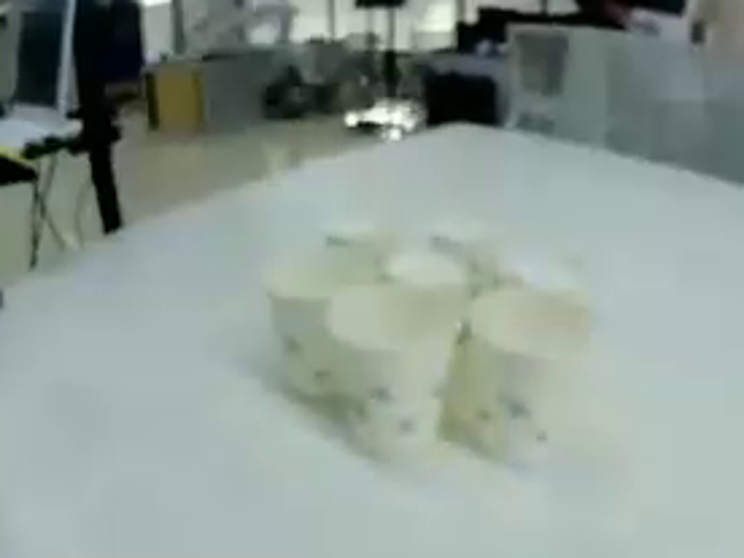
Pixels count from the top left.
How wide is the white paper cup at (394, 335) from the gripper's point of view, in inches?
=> 2.3 in
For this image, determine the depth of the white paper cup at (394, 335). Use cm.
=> 29.4 cm
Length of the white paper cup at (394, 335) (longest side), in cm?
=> 9.9 cm
